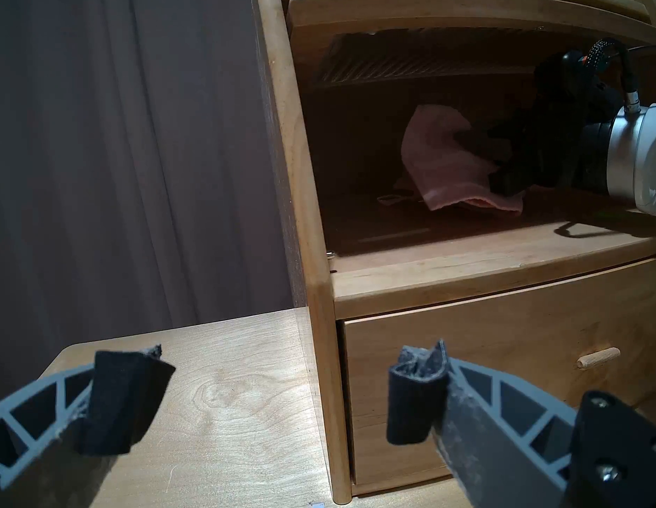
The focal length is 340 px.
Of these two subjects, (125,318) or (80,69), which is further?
(125,318)

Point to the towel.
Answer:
(440,157)

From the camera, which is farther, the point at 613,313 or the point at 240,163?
the point at 240,163

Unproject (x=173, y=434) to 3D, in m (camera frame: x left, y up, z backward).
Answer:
(0.153, -0.184, -0.312)

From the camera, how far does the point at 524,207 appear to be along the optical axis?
332 mm

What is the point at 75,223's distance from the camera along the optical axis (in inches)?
36.94

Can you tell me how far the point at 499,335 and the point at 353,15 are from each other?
0.708ft

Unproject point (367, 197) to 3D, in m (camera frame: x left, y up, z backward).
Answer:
(-0.056, 0.077, -0.474)

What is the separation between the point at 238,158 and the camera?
39.60 inches

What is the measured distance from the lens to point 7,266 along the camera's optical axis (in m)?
0.918

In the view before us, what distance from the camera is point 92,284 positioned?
99.3 centimetres

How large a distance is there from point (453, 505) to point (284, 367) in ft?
0.768

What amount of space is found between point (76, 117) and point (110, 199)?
266 mm

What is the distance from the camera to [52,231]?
36.50 inches

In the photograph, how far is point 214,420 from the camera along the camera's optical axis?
330 millimetres

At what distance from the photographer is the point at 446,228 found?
296mm

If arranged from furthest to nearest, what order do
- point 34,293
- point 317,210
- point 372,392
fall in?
point 34,293 > point 372,392 > point 317,210
